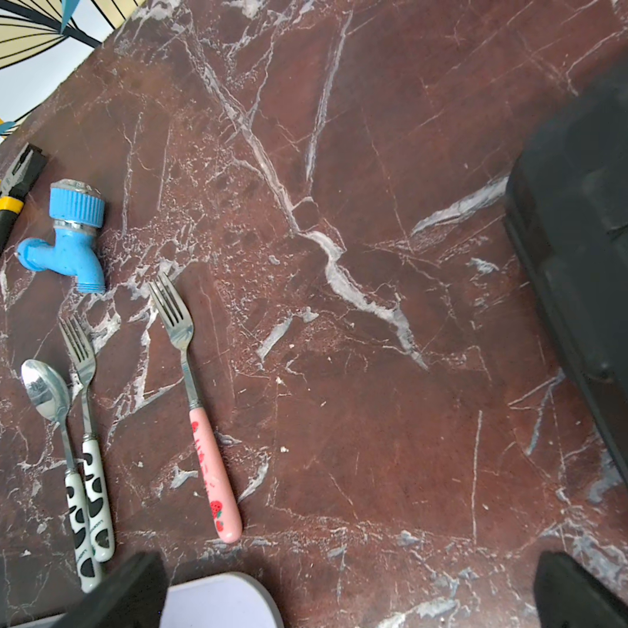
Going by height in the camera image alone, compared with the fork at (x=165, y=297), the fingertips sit lower.
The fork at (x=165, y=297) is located 26 cm from the end effector's fingertips.
